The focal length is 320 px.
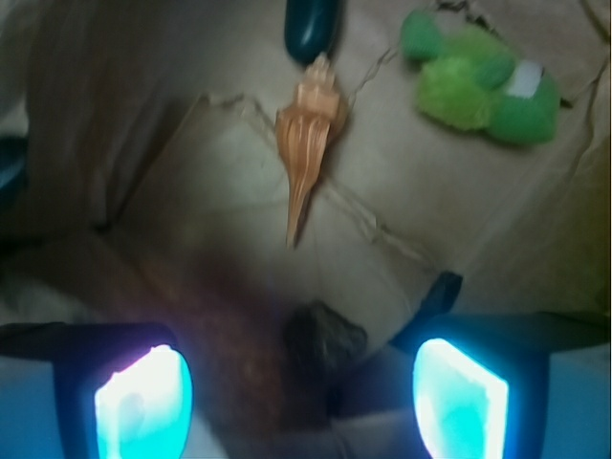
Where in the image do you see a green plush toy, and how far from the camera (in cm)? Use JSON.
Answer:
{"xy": [478, 86], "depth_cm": 11.5}

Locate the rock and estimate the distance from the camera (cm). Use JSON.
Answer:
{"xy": [322, 336], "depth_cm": 14.7}

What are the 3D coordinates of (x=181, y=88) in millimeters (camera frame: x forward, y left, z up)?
(146, 52, 69)

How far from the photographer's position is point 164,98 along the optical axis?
0.15 meters

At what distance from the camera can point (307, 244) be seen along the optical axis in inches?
6.20

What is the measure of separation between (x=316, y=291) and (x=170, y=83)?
12.3 cm

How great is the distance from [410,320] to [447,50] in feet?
0.39

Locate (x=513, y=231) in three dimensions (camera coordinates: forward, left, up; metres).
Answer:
(0.144, -0.105, 0.001)

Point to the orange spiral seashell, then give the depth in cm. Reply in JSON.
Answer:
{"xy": [304, 139], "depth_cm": 12.6}

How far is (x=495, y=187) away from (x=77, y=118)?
186mm

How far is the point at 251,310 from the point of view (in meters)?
0.16

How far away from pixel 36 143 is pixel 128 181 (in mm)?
56

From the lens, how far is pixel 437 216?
152 mm

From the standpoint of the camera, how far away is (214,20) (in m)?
0.14

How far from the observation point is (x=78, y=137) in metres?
0.12

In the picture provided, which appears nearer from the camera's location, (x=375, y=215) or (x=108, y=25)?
(x=108, y=25)

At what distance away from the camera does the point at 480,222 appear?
0.15m

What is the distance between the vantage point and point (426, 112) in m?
0.14

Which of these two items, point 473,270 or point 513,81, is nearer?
point 513,81
